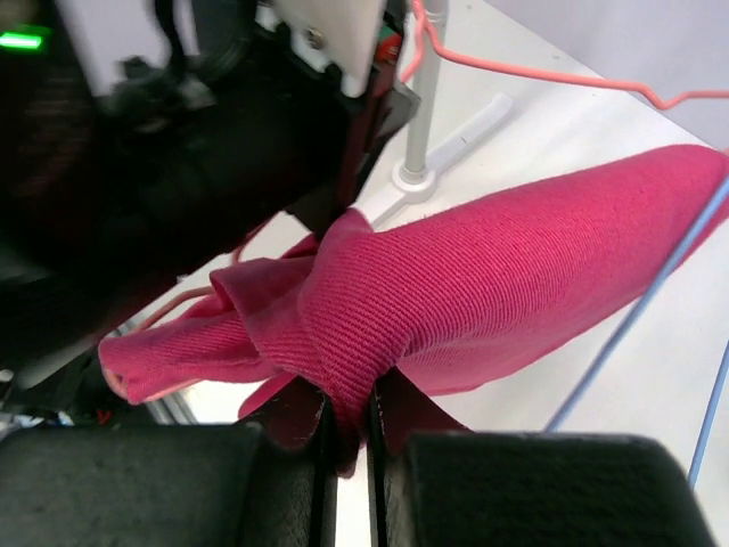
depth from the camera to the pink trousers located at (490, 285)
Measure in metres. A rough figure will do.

0.12 metres.

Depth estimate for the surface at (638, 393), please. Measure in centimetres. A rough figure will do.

47 centimetres.

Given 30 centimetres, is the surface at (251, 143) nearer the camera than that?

Yes.

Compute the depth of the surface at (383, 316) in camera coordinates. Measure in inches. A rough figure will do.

4 inches.

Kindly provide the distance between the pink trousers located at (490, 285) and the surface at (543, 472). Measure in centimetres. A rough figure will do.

9 centimetres.

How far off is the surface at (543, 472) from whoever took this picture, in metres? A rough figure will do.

0.03 metres.

